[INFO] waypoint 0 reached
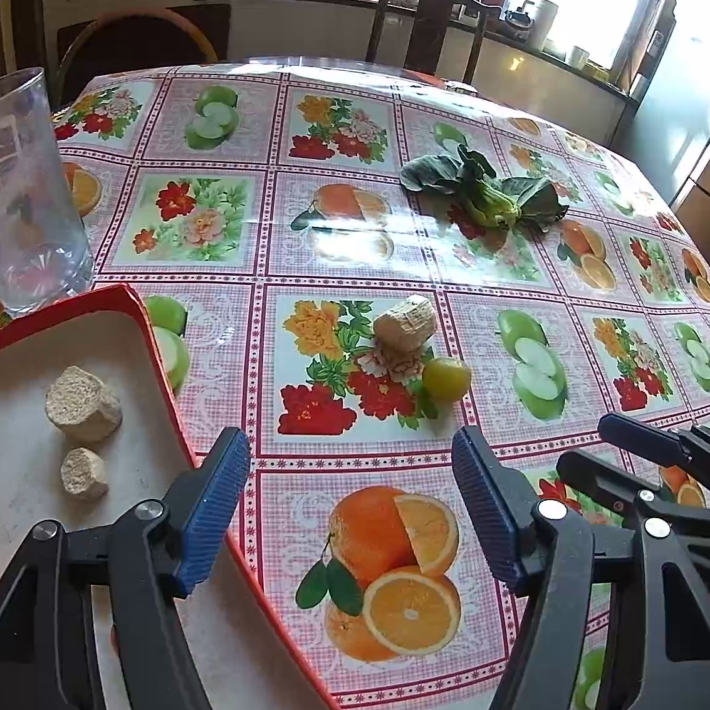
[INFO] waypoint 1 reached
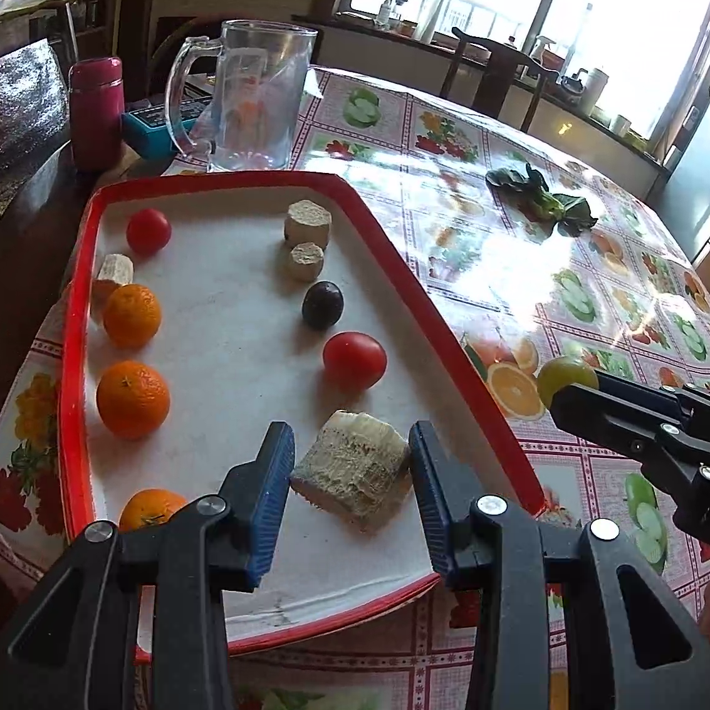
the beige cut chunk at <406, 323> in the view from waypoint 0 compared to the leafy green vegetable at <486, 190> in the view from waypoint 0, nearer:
beige cut chunk
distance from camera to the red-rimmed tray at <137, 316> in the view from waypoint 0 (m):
0.188
